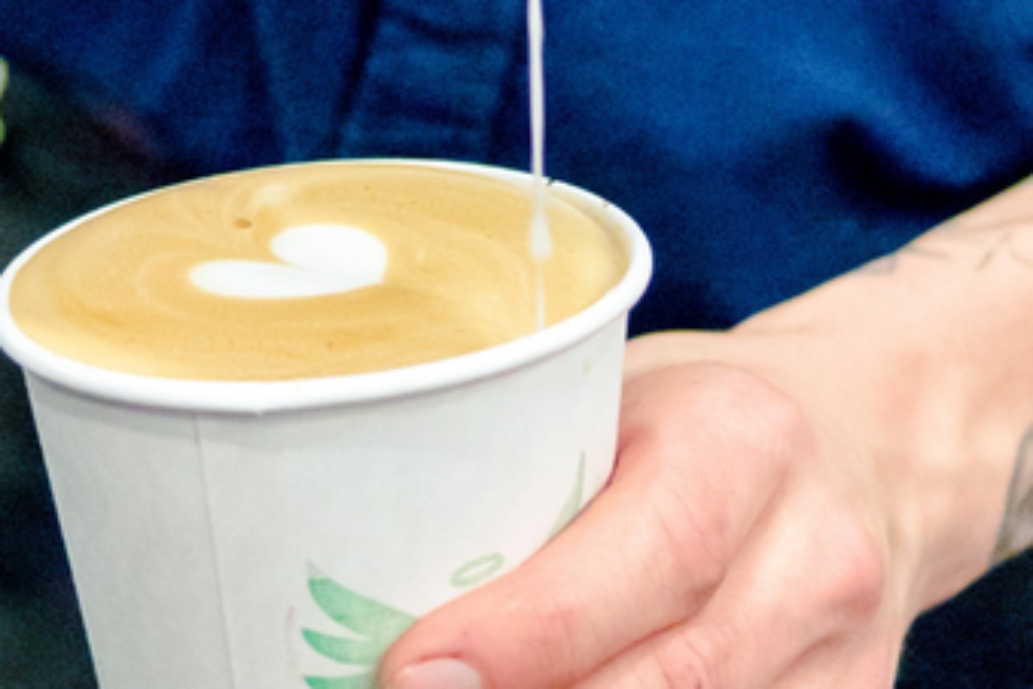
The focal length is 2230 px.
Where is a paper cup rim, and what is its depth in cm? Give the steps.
Pixel: (324, 385)
Opposite edges: (19, 367), (641, 294)
Size in the image = sqrt((641 - 19)^2 + (367 - 294)^2) = 626 px
Actual size ≈ 8.5 cm
Depth = focal length * actual size / size in the image = 2230 * 8.5 / 626 = 30.3 cm
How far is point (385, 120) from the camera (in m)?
0.44
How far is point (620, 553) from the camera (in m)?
0.32
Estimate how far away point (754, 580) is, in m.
0.33
